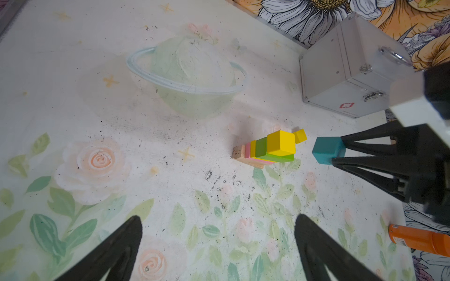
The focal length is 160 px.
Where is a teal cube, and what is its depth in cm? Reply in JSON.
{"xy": [328, 149], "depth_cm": 22.4}
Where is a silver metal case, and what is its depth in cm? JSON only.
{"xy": [345, 80], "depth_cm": 37.5}
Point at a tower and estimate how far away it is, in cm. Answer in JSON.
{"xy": [265, 150], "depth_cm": 26.0}
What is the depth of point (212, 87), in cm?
36.9
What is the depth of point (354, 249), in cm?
42.5
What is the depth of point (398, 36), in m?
0.509
